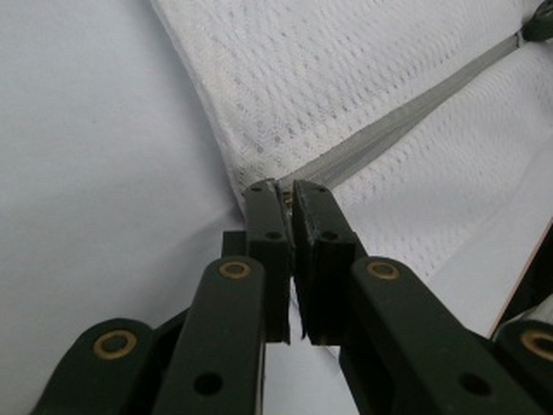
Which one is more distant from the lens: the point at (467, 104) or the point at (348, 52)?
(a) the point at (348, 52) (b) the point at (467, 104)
b
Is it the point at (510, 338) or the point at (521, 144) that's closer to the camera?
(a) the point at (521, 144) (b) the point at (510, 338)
b
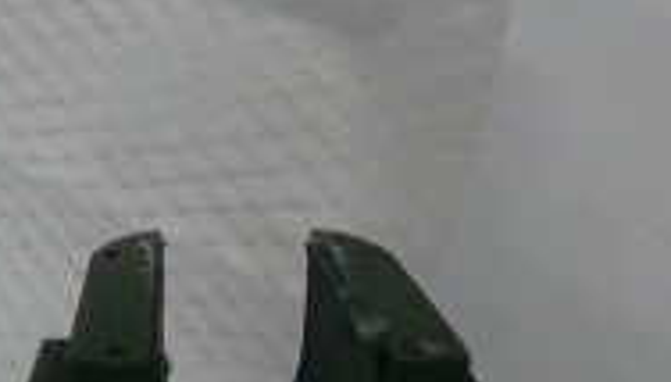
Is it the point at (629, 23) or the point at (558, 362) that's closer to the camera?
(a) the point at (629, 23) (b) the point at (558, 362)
b
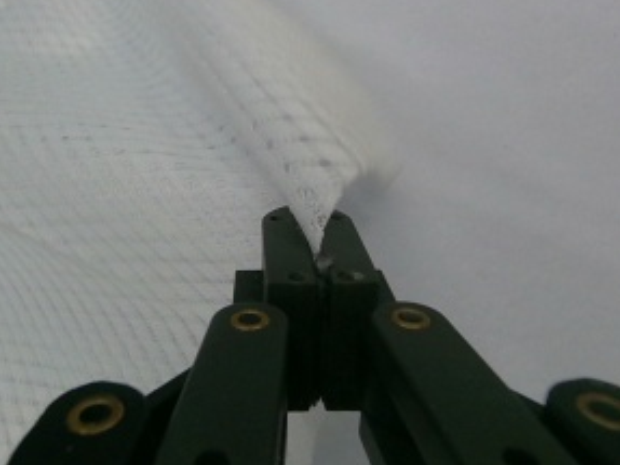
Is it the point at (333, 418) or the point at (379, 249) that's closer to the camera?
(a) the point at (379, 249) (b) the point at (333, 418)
b
